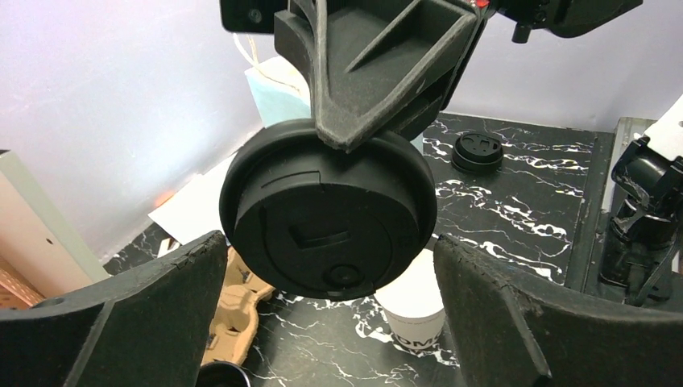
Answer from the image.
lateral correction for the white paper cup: right
